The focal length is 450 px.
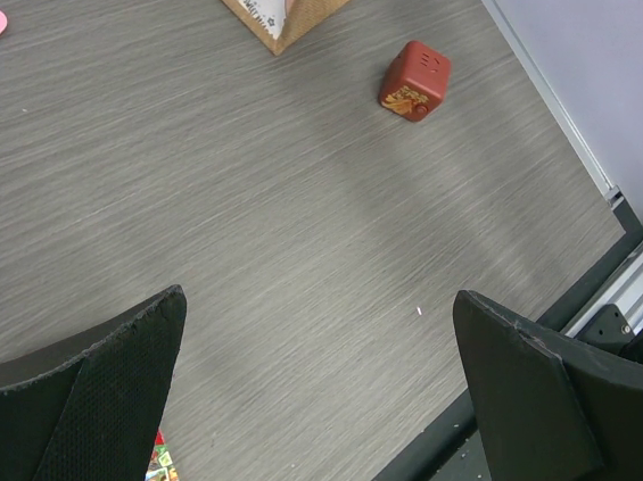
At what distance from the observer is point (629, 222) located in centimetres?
64.8

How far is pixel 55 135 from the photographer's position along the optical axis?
38.1cm

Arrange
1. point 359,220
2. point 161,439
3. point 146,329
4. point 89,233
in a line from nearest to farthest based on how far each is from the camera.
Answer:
point 146,329, point 161,439, point 89,233, point 359,220

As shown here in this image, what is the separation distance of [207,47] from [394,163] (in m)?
0.229

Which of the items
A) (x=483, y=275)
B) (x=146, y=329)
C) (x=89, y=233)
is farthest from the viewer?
(x=483, y=275)

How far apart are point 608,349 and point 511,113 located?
318 mm

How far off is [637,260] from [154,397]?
685 millimetres

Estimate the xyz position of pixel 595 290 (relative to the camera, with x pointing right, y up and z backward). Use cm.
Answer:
(36.0, -6.6, -57.2)

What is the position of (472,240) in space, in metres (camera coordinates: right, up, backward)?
(0.175, 0.000, -0.510)

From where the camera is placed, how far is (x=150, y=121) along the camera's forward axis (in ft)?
1.354

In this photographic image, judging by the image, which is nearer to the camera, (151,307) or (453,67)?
(151,307)

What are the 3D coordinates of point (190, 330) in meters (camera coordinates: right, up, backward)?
(-0.111, -0.076, -0.381)

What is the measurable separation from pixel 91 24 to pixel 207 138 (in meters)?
0.147

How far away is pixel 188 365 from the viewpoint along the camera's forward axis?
1.226 ft

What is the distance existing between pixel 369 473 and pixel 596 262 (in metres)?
0.409

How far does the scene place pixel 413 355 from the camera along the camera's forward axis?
449mm

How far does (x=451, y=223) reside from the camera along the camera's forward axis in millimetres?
506

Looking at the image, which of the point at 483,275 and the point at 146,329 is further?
the point at 483,275

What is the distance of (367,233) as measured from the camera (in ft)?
1.521

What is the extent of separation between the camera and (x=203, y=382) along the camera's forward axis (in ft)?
1.229

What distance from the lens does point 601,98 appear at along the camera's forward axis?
652 mm

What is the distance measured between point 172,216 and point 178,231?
0.047 ft
